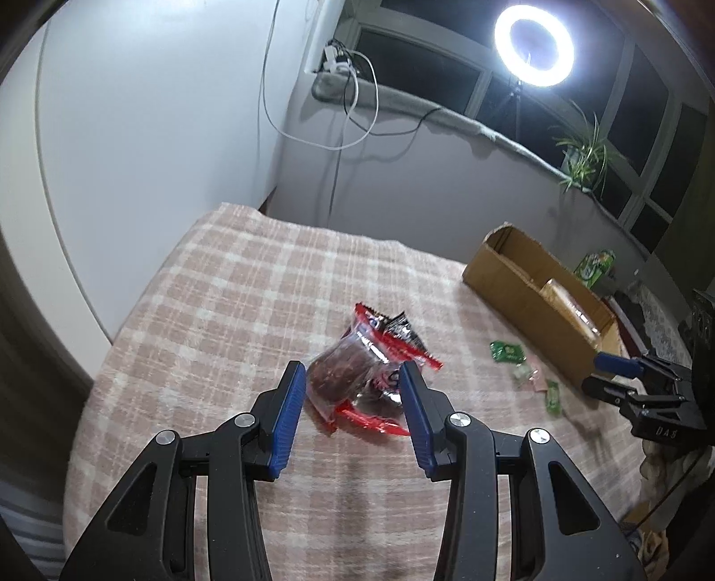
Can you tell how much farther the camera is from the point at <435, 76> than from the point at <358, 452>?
Estimated 14.9 in.

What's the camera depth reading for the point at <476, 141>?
Maybe 22.5 in.

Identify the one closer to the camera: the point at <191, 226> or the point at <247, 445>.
Looks like the point at <247, 445>.

